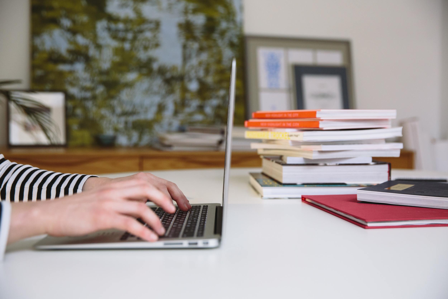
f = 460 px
1. How far is the laptop keyboard seen at [179, 223] from me, looking through this camera?
approx. 60.7 cm
2. Find the depth of the spot at pixel [374, 149].
approx. 80.7 cm
3. Which is closer: the white book seen at [329, 146], the laptop seen at [176, 223]?
the laptop
4. Estimate the depth separation of the spot at pixel [297, 173] relative to the spot at pixel [84, 202].
approx. 27.9 cm
